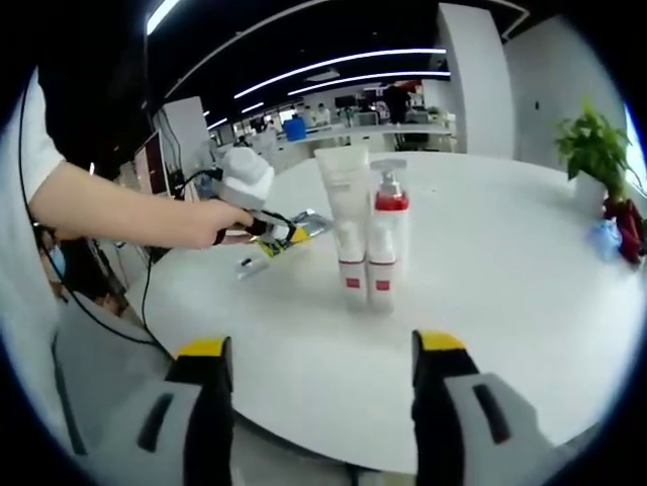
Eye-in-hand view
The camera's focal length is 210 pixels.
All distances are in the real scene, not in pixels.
Operator: Let me check the distance from the point at (462,129) to the point at (481,203).
Robot: ~236.7 centimeters.
Operator: what depth is the point at (283,390) at
Robot: ~18.2 centimeters.
Operator: Which object, the point at (462,129) or the point at (481,203), has more distance to the camera?
Robot: The point at (462,129).
Operator: For this image, determine the depth of the point at (417,206).
Robot: ~45.8 centimeters.
Operator: Roughly how far is the point at (451,212) from the point at (312,264) in the actual scene?
Robot: ~32.4 centimeters.
Operator: How far are the point at (283,390) and the point at (417,206) from each other?
Robot: ~45.1 centimeters.
